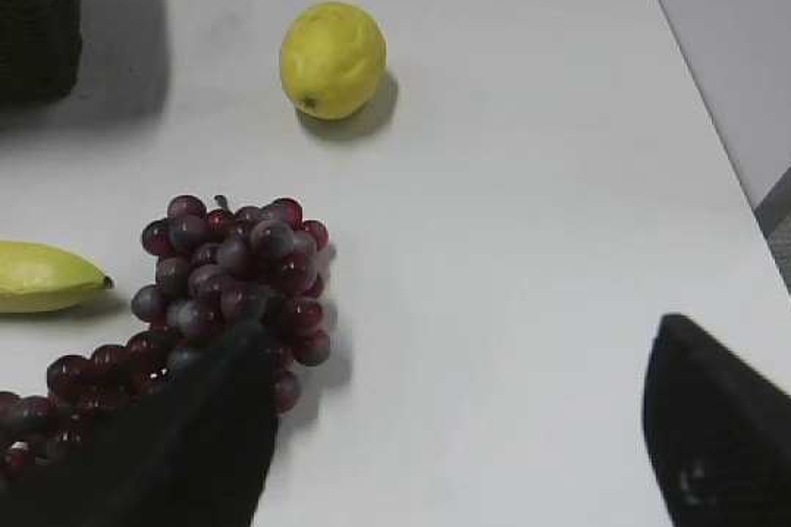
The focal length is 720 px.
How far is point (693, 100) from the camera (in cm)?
50.1
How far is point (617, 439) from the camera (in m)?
0.348
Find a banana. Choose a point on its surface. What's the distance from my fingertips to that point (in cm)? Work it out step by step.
Where the fingertips would meet: at (465, 378), depth ≈ 12.1 cm
Banana: at (44, 276), depth ≈ 33.0 cm
Forward = object depth − fingertip depth = 33.0 − 12.1 = 20.9 cm
Right of the fingertips ≈ -19.3 cm
Down from the fingertips ≈ -0.3 cm
Straight-line distance = √(forward² + right² + down²) = √(20.9² + (-19.3)² + (-0.3)²) = 28.4 cm
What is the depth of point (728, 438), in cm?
9.1
